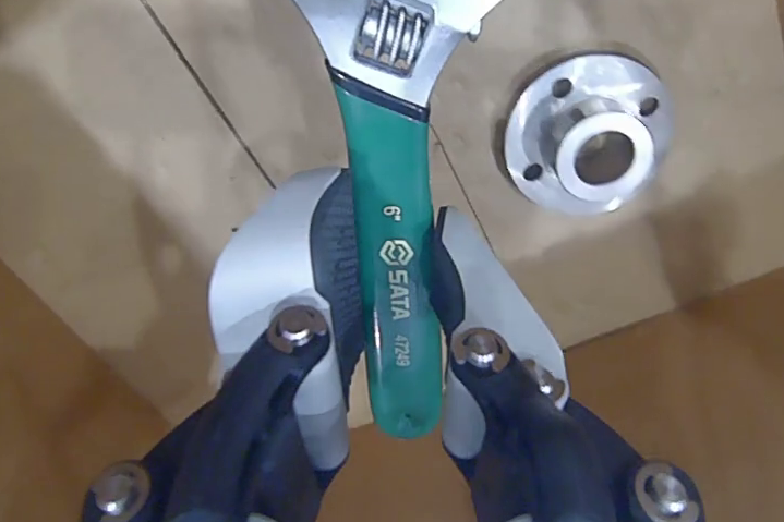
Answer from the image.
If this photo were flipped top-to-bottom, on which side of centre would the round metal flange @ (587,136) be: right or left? right
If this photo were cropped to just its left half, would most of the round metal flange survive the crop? no
